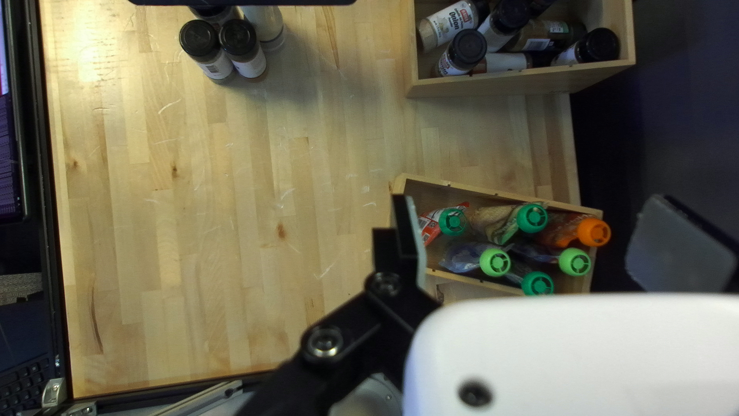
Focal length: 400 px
Kindly provide the distance between the bottle at (198, 36) and the wooden box at (437, 194). The straight-line distance between the bottle at (198, 36) and the wooden box at (437, 194) is 380 mm.
Confirm or deny: the bottle at (198, 36) is wider than 85 mm. no
Distance from camera: which is greater, the keyboard at (24, 380) or the orange cap? From the camera's viewpoint, the farther of the keyboard at (24, 380) and the orange cap is the keyboard.
How wide is the orange cap, so I know how far to open the claw? To fit around the orange cap, the fingers should spread 36 mm.
Estimate the true distance between the keyboard at (24, 380) and the orange cap at (594, 230). The estimated distance from the orange cap at (594, 230) to the keyboard at (24, 380) is 762 mm.
Is the bottle at (198, 36) farther from the camera than the wooden box at (437, 194), or is it the other way around? When the bottle at (198, 36) and the wooden box at (437, 194) are compared by camera distance, the farther is the wooden box.
